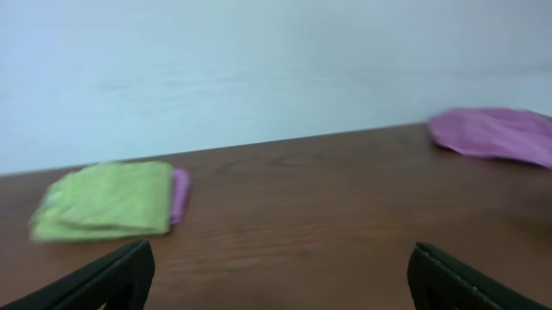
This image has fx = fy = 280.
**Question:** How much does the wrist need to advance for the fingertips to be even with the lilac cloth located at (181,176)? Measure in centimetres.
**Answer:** approx. 35.3 centimetres

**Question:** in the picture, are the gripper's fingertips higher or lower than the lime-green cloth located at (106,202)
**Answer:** lower

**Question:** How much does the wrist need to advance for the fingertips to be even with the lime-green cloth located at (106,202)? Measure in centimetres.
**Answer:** approx. 23.3 centimetres

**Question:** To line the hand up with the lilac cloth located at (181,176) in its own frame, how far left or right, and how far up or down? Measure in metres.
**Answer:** left 0.169 metres, then down 0.176 metres

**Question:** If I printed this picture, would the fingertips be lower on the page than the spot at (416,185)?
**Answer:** yes

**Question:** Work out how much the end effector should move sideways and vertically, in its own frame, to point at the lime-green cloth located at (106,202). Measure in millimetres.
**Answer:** left 228 millimetres, then down 147 millimetres

